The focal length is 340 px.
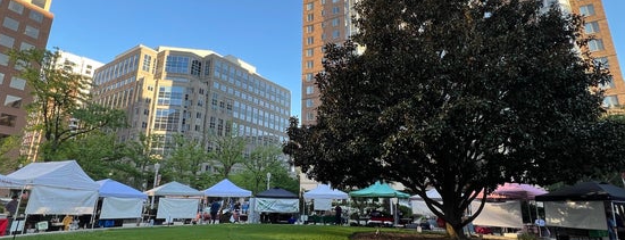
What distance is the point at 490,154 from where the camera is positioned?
12.9 meters

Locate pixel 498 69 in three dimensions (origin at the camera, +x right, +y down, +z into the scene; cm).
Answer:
(568, -154, 1075)

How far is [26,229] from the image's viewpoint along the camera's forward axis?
16423 mm

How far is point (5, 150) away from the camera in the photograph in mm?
32374

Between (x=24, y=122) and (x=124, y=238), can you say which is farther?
(x=24, y=122)

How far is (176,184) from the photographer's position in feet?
87.4

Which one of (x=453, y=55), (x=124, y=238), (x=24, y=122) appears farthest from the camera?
(x=24, y=122)

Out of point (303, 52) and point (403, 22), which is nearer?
point (403, 22)

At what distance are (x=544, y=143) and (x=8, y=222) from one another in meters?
22.2

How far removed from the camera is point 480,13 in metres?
14.5

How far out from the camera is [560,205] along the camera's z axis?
52.7 feet

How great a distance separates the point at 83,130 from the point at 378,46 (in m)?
30.4

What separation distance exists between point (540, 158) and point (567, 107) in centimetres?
221

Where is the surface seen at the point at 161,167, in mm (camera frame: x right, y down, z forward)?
(-20265, 6390, 44940)

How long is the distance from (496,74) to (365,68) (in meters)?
4.48

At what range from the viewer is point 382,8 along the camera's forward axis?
14348 mm

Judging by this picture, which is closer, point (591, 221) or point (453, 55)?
point (453, 55)

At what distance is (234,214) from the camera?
2846cm

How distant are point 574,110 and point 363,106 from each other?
22.4 ft

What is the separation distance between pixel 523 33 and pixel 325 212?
23882 millimetres

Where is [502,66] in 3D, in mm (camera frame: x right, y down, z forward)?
(5843, -1653, 10801)

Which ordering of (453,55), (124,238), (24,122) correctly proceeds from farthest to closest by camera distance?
(24,122) → (124,238) → (453,55)

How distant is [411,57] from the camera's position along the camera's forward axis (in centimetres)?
1189
